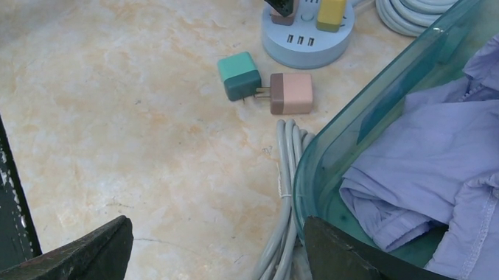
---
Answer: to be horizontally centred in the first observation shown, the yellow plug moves left.
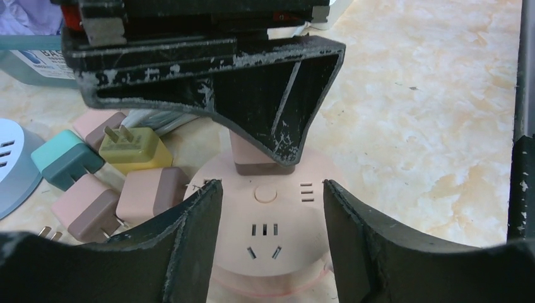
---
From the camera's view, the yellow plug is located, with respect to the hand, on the left.
